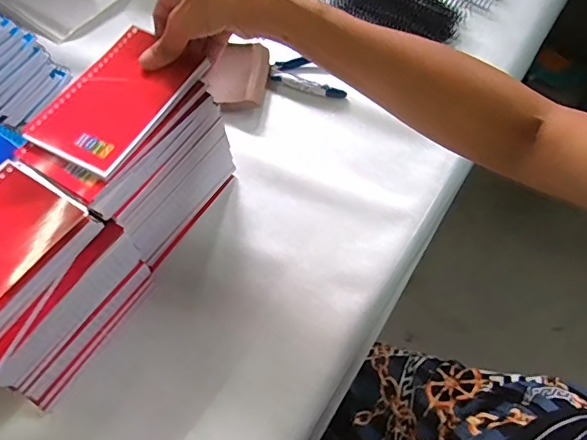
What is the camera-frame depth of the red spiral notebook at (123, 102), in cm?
38.9
